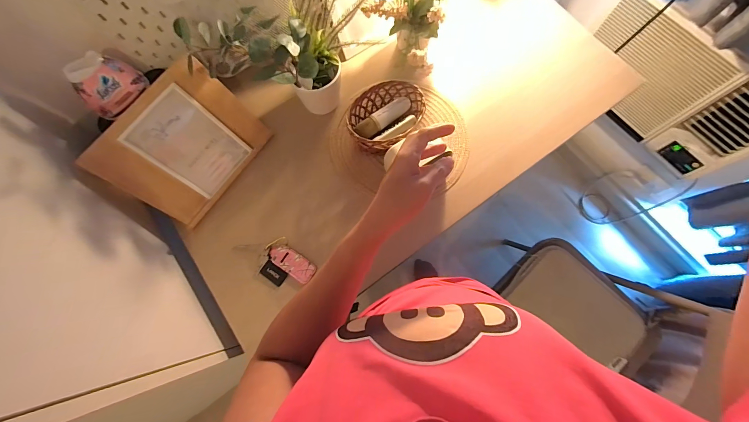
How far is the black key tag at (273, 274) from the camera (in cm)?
61.4
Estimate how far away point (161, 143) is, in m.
0.579
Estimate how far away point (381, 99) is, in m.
0.606
